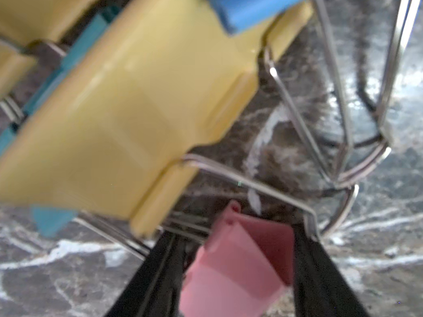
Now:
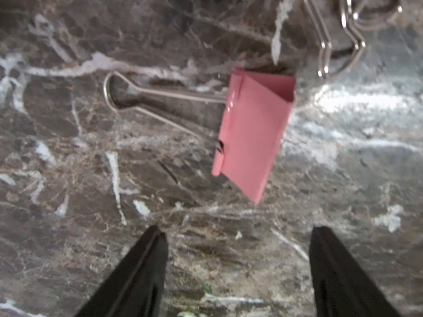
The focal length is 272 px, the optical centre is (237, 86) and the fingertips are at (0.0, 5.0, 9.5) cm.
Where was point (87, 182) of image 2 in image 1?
out of view
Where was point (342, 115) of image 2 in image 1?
[355, 243]
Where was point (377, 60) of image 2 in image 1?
[379, 188]
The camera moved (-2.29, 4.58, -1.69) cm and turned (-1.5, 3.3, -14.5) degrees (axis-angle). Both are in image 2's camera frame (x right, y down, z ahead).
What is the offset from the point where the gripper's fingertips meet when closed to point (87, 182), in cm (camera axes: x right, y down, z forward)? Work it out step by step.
Match in image 1: out of view, so can't triangulate
Depth ~ 15.4 cm
Right of the camera ~ -8.5 cm
Down from the camera ~ 5.1 cm
From the fingertips = (right, down, depth) - fingertips = (-8.5, 5.1, 15.4) - (0.0, 5.0, 9.5) = (-8.5, 0.1, 5.9) cm
Between the fingers? no
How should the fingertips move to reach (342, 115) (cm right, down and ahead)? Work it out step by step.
Match in image 1: (355, 243)
Lens distortion: small
Without the rotation = (355, 243) rotated by (1.5, -3.3, 14.5) degrees = (295, 253)
Shift in y = 253 - 115 = 138 px
Pixels from centre = 253 - 86 = 167 px
Depth = (focal length * move down - pixels from centre * move ahead) / shift = (272 * 4.58 - 167 * (-1.69)) / 138 = (1245.76 - (-282.23)) / 138 = 1527.99 / 138 = 11.1 cm
Right of the camera = (x - centre x) * depth / focal length = (342 - 237) * 11.1 / 272 = 4.3 cm
Down from the camera = (y - centre y) * depth / focal length = (115 - 86) * 11.1 / 272 = 1.2 cm
From the fingertips = (right, down, depth) - fingertips = (4.3, 1.2, 11.1) - (0.0, 5.0, 9.5) = (4.3, -3.8, 1.6) cm
Between the fingers? no
